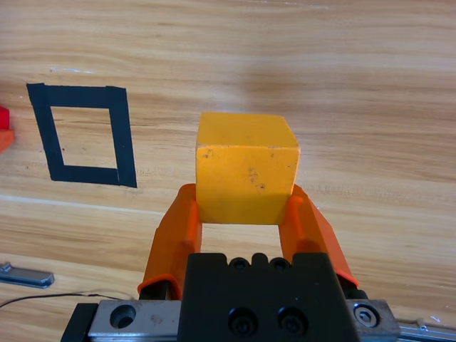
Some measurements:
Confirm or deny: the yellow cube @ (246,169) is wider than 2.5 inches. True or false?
false
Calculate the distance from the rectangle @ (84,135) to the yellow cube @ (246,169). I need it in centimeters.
Approximately 22 centimeters.
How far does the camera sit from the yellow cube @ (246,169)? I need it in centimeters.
I'd estimate 12 centimeters.
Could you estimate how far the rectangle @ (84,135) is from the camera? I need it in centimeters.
About 28 centimeters.
